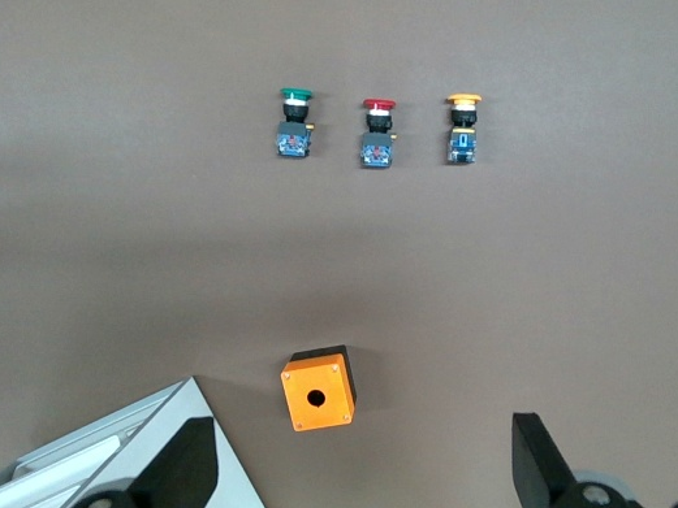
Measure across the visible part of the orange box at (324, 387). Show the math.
Actual size ~ 8.1 cm
Endpoints: (285, 394), (352, 383)
Size in the image = sqrt((352 - 285)**2 + (394 - 383)**2) = 68 px
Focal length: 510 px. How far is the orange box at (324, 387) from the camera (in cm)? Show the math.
Depth = focal length * actual size / size in the image = 510 * 8.1 / 68 = 60.8 cm
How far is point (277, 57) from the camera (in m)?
0.599
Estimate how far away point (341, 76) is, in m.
0.600
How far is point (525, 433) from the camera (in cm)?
13.7
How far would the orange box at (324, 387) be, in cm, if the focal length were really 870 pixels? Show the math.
Depth = focal length * actual size / size in the image = 870 * 8.1 / 68 = 103.6 cm
